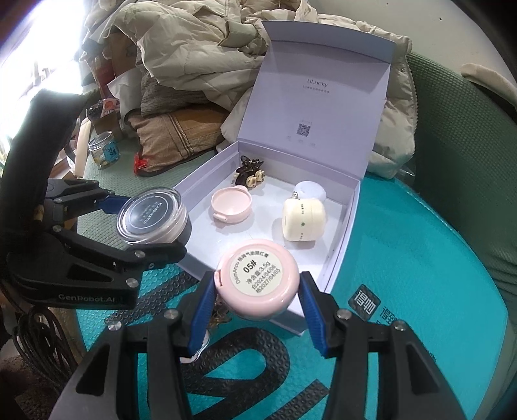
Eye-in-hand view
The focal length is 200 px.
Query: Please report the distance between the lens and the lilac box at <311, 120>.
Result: It's about 27 centimetres away.
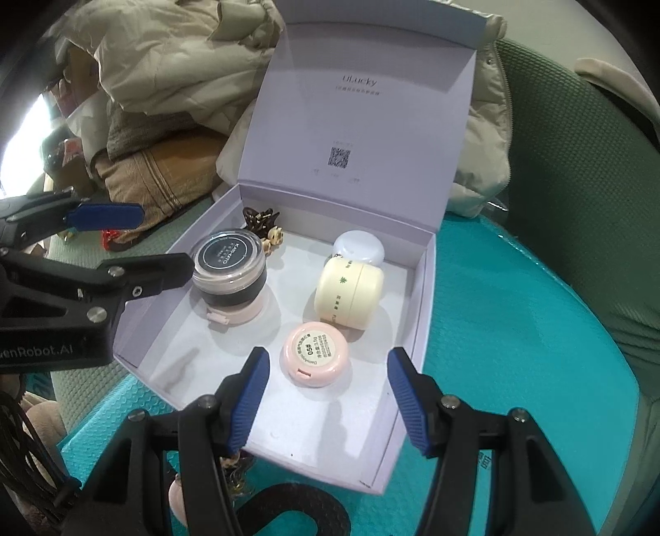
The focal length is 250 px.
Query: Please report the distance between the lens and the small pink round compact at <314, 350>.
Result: It's about 18 centimetres away.
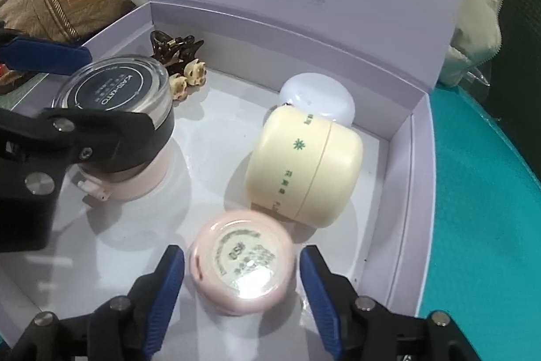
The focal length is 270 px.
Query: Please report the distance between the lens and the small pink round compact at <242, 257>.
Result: It's about 11 centimetres away.
